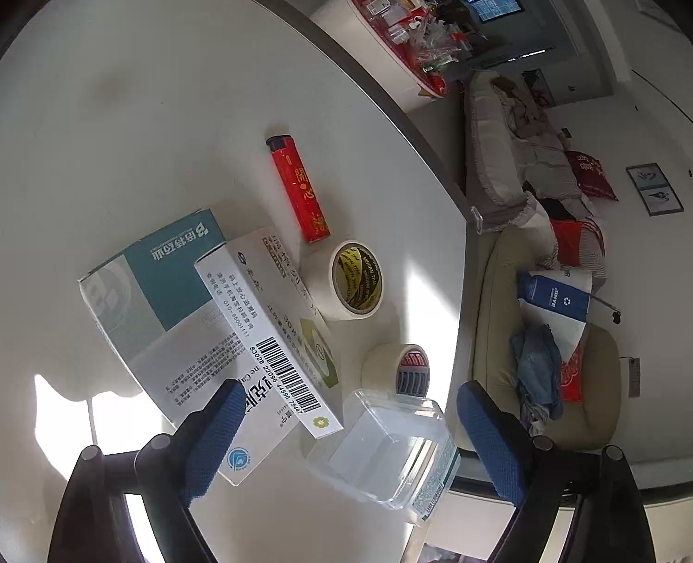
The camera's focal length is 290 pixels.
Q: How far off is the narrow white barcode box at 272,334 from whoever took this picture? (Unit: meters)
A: 0.100 meters
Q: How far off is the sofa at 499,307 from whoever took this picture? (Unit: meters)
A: 0.916 meters
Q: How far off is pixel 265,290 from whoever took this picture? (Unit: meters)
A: 0.108 meters
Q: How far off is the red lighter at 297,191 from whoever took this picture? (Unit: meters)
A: 0.178 meters
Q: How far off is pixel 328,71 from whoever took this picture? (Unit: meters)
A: 0.235 meters
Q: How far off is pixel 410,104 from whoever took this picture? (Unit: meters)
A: 1.148 meters
